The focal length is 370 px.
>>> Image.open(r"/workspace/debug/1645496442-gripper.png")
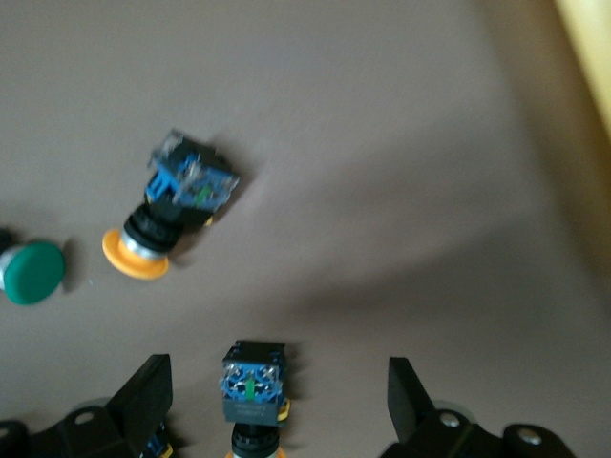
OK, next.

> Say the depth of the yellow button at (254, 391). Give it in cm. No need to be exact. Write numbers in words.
Twenty-one centimetres
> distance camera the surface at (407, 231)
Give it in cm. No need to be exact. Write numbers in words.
Twenty-one centimetres
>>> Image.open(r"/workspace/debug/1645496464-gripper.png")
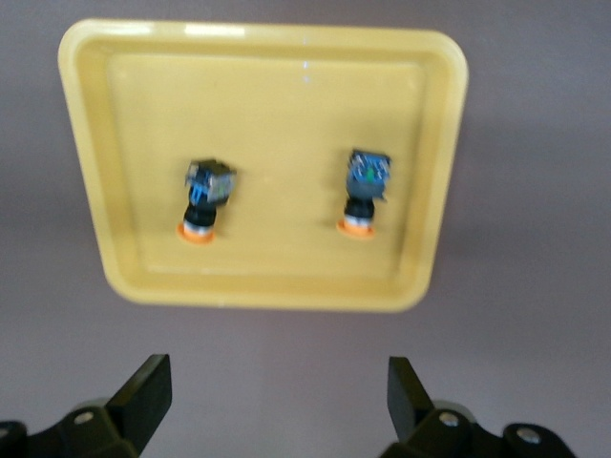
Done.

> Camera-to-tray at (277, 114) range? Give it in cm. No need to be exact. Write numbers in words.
Thirty-four centimetres
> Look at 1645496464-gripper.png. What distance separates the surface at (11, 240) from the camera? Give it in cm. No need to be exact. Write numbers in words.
Thirty-nine centimetres
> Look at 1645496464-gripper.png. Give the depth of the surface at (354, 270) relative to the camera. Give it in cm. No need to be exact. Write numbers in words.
Forty-one centimetres
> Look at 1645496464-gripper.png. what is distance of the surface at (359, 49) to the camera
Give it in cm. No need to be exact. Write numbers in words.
Thirty centimetres
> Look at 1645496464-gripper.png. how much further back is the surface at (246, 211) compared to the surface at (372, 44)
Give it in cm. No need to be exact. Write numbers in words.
Eight centimetres
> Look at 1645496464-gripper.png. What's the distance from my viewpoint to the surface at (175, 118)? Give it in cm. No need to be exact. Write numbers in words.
Thirty-four centimetres
